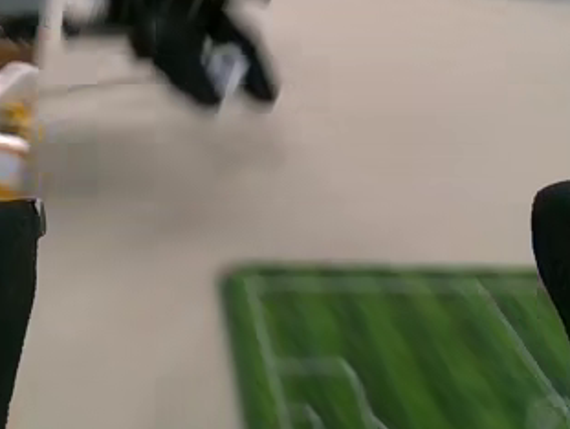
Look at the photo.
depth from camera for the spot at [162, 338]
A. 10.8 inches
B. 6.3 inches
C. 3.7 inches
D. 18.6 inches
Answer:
A
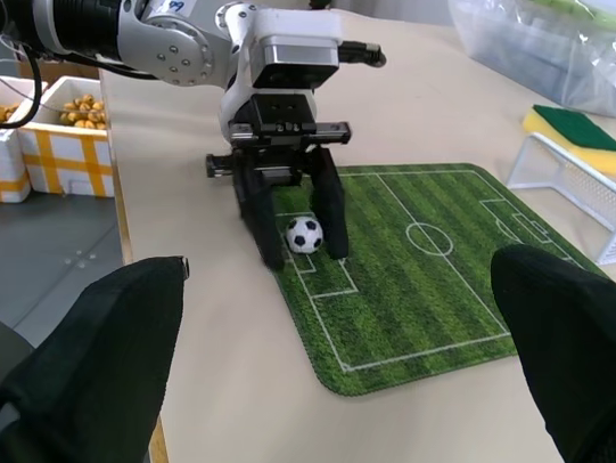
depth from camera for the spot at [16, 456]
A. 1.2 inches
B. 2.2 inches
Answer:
B
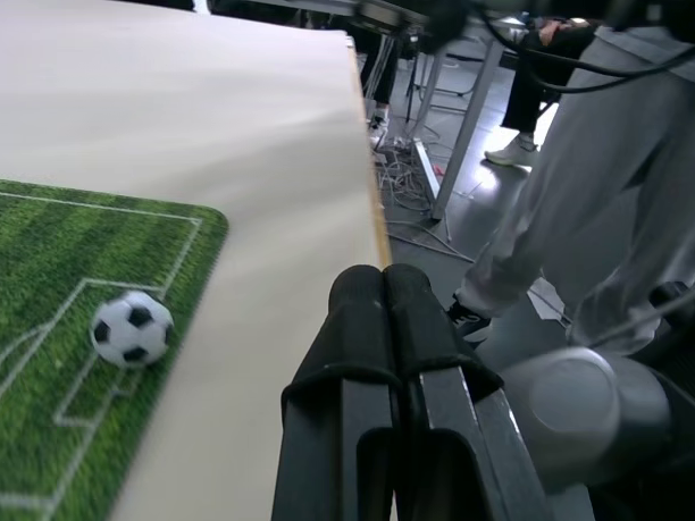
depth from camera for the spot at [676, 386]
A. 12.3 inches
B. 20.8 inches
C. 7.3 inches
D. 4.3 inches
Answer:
A
